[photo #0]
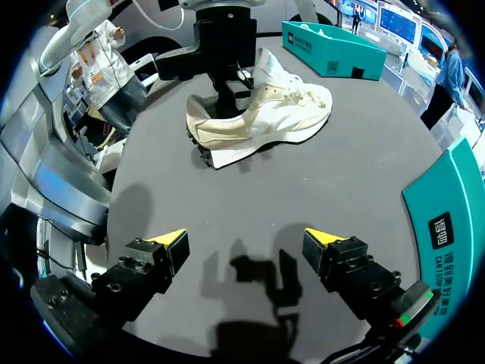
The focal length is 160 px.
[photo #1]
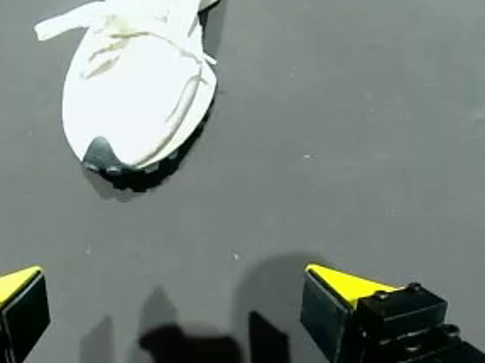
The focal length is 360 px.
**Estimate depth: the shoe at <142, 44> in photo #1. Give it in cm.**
About 21.9 cm.

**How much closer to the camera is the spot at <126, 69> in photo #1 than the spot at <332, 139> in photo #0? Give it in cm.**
5.9 cm.

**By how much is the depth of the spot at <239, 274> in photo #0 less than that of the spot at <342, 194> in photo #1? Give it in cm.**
5.8 cm.

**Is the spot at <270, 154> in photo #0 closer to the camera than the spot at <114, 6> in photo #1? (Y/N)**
N.

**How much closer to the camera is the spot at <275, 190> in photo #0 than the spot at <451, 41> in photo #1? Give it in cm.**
7.1 cm.

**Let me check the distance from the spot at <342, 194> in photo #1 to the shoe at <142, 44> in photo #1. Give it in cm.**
About 17.1 cm.

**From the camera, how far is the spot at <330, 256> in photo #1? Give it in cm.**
About 23.0 cm.

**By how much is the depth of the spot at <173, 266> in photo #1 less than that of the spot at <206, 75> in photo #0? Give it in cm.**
26.1 cm.

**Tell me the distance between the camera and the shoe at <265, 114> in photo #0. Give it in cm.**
About 22.2 cm.

